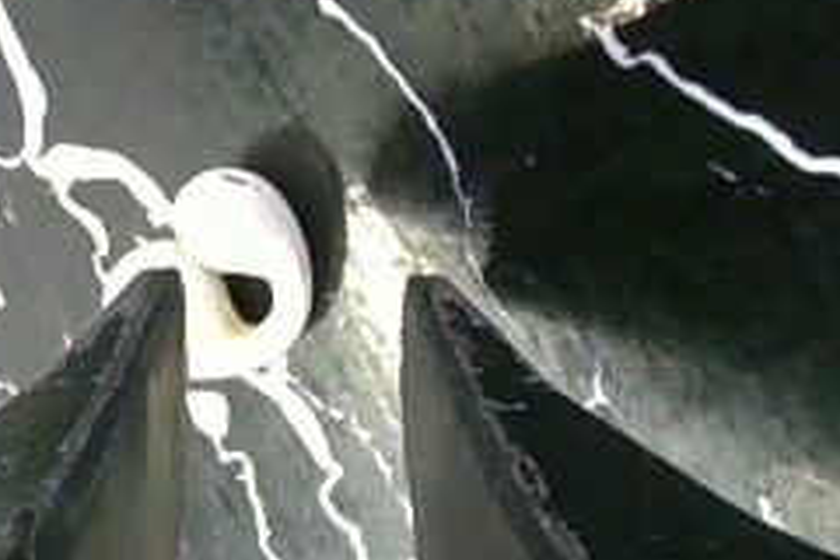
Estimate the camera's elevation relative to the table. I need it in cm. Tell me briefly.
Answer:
The camera is at 12.7 cm.
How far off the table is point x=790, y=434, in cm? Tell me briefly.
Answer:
Its height is 0.0 cm.
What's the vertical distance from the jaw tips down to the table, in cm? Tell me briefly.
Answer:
I'd estimate 1.7 cm.
